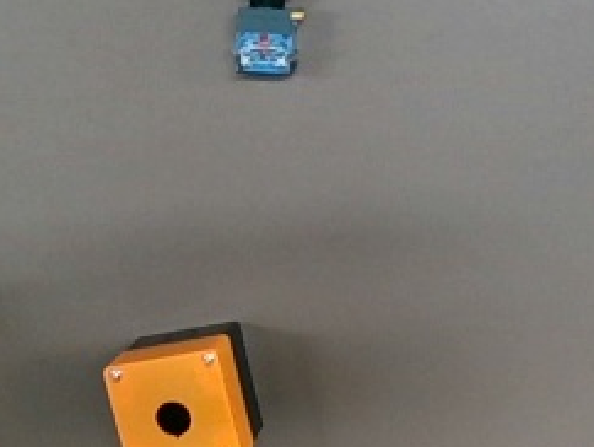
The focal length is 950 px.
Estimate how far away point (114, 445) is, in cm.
64.8
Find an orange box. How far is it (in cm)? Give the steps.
Position in the image: (180, 391)
Endpoints: (117, 419), (251, 390)
Apparent size = sqrt((251 - 117)^2 + (419 - 390)^2) = 137 px
Physical size: about 8.3 cm
Depth = focal length * physical size / apparent size = 950 * 8.3 / 137 = 57.6 cm
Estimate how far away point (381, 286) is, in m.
0.624
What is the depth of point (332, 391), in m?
0.638
